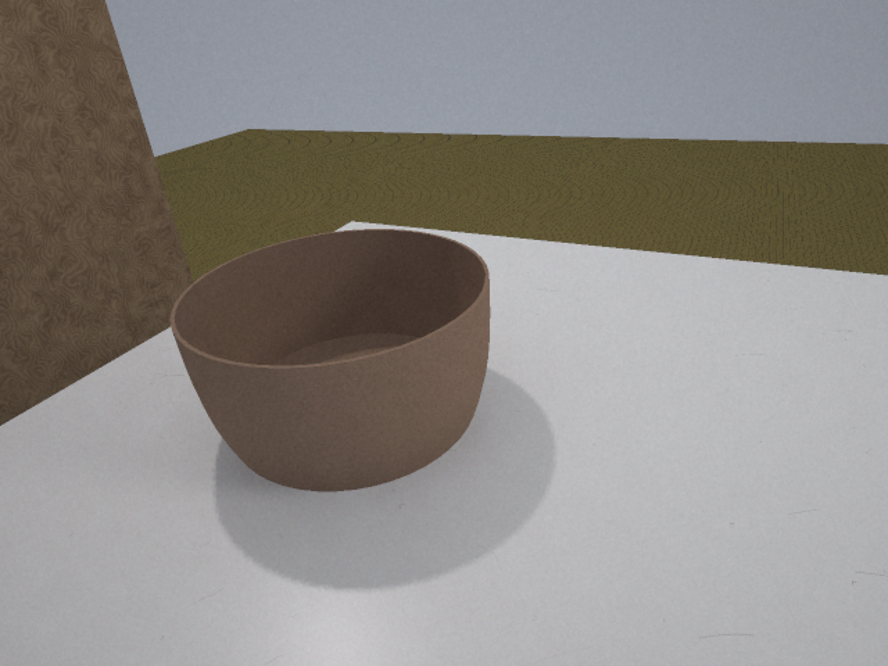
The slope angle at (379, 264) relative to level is 88 degrees.
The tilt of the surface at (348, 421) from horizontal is 87 degrees.
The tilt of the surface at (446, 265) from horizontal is 89 degrees.
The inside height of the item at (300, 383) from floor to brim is 74mm.
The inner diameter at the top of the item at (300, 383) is 163mm.
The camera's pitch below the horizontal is 30 degrees.
